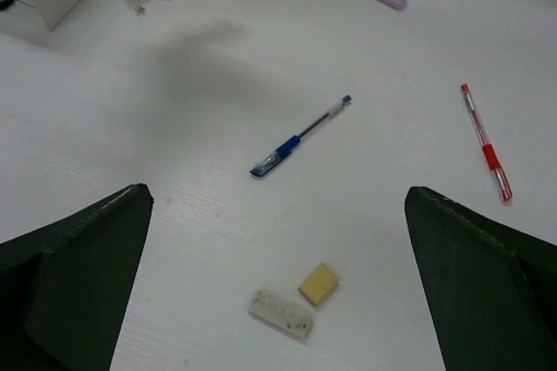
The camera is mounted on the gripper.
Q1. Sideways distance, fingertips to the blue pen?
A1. 0.4 cm to the right, more or less.

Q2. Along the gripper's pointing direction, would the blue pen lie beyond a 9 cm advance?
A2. yes

